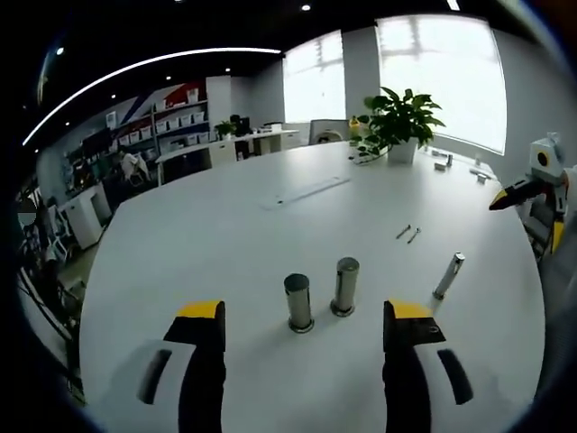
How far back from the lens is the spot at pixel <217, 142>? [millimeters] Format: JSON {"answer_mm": 2416}
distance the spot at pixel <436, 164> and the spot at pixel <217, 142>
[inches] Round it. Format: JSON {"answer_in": 105}
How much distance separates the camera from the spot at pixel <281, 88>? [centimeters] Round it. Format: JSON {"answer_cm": 371}
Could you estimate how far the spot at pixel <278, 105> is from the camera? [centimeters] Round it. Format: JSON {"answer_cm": 401}
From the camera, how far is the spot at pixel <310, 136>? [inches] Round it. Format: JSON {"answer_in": 78}
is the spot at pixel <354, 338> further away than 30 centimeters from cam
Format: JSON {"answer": false}
